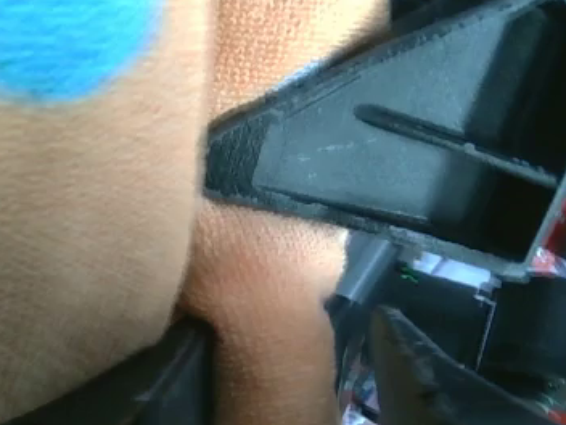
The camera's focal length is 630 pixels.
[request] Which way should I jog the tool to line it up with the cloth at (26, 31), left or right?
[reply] Left.
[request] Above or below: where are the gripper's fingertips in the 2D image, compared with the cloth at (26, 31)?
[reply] Below.
